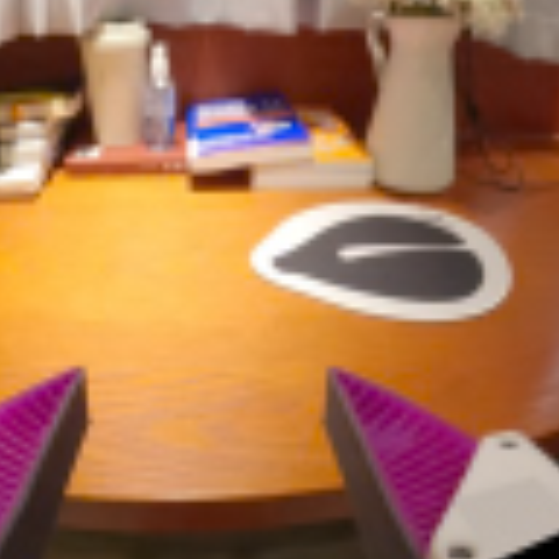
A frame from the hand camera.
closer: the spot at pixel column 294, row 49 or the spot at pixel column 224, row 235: spot at pixel column 224, row 235
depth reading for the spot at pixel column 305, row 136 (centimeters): 59.2
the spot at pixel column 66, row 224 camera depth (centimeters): 51.2
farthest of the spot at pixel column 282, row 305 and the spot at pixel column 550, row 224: spot at pixel column 550, row 224
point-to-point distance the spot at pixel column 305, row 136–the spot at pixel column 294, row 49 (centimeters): 21.8
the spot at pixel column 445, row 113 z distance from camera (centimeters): 58.7
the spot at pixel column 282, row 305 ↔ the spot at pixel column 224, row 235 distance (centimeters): 12.3
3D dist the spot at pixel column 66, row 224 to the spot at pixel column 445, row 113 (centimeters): 46.7
